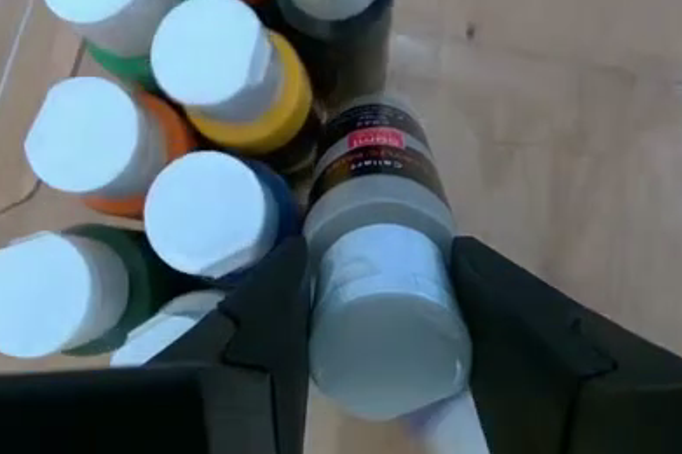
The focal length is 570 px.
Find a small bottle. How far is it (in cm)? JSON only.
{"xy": [107, 137], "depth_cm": 11.9}
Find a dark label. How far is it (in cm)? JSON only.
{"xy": [374, 159], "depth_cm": 12.1}
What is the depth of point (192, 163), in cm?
11.5
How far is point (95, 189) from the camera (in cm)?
11.6
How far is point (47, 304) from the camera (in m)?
0.113
